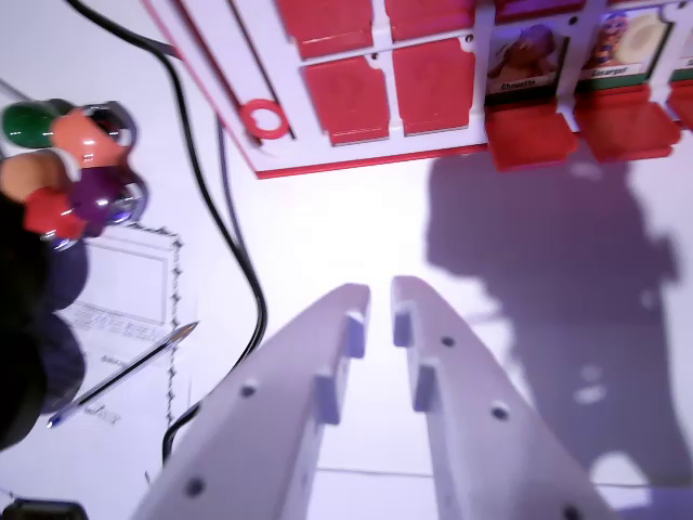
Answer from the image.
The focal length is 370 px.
How far from the camera would you say the pen at x=125, y=374 is? No need to be exact. Write numbers in words.

twenty-four centimetres

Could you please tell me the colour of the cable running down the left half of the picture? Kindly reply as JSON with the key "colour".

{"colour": "black"}

What's the z-distance of the printed sheet at x=119, y=287 from the camera? No need to be exact. Write numbers in words.

twenty-two centimetres

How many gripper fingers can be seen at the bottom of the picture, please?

Two gripper fingers.

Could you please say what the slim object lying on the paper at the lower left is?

It is a pen with a clear barrel.

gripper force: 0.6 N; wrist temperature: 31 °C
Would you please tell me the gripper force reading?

0.6 N

